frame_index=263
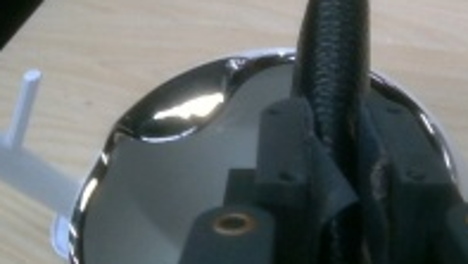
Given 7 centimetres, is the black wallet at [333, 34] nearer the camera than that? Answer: No
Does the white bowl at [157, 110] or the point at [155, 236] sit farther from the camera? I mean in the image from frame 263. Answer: point at [155, 236]
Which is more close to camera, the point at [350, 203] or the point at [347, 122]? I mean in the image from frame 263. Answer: point at [350, 203]
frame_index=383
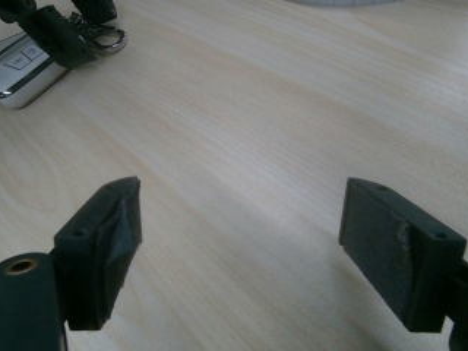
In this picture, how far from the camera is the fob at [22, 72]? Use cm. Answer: 19.5
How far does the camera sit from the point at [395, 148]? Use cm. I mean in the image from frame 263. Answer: 8.3
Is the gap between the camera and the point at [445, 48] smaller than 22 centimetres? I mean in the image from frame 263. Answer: No
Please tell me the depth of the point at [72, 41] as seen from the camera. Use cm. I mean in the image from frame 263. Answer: 48.8
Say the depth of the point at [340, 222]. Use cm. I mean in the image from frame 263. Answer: 9.0
